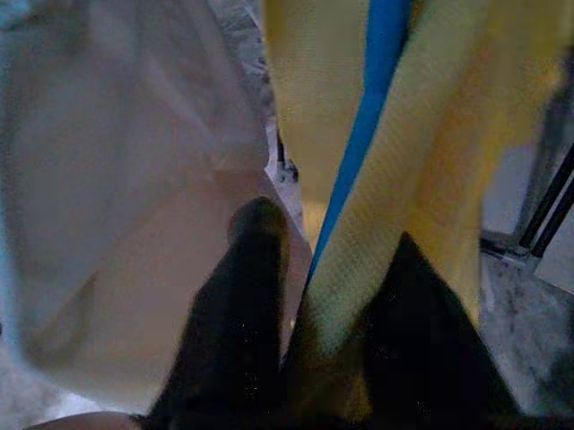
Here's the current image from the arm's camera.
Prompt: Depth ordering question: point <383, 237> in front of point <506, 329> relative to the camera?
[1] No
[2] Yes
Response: [2]

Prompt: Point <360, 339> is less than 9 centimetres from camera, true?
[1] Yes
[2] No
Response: [1]

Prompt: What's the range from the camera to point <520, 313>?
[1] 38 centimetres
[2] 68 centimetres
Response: [2]

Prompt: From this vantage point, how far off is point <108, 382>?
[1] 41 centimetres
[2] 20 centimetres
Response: [2]

